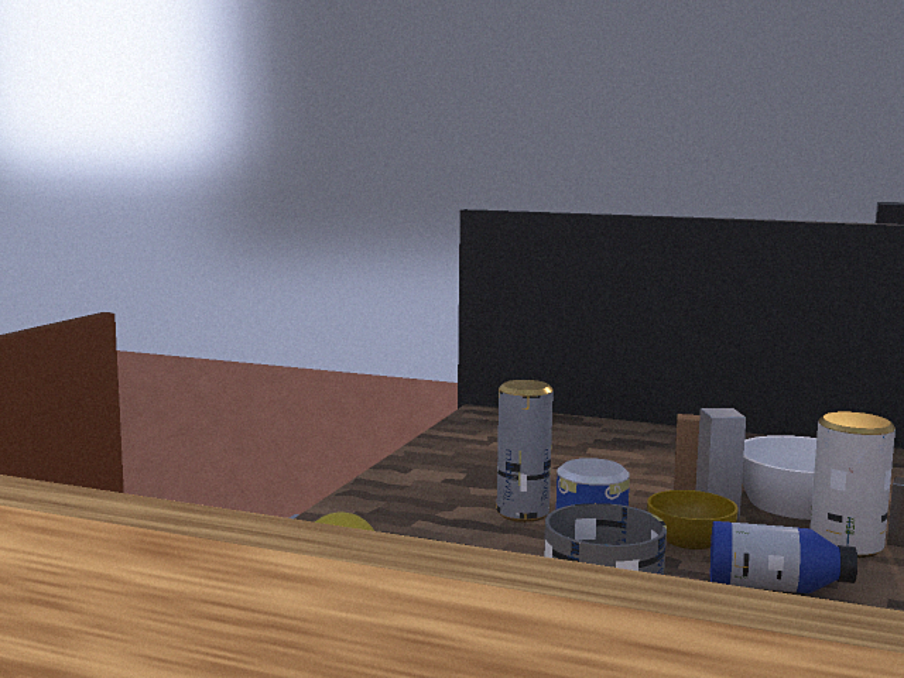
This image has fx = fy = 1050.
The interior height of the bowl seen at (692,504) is 31 mm.
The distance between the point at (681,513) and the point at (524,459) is 163 mm.
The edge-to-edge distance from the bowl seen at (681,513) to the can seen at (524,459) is 100 mm.
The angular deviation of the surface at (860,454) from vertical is 0 deg.
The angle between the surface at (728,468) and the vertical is 0 deg.
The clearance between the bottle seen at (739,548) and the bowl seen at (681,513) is 29 mm.
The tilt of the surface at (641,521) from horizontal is 89 deg.
